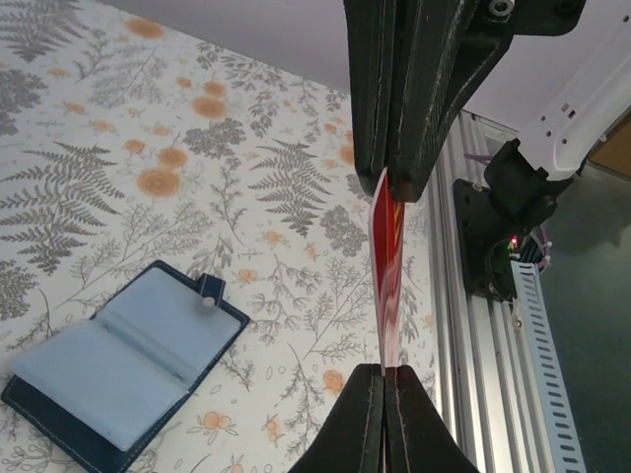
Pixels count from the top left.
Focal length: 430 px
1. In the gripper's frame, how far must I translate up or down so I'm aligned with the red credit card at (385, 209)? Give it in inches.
1.5 inches up
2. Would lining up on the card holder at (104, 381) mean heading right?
No
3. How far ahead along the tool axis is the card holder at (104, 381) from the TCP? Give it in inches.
About 5.9 inches
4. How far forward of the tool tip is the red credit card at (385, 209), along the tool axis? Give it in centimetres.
About 1.2 centimetres
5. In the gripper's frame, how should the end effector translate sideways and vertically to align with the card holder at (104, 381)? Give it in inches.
7.7 inches left / 5.7 inches down
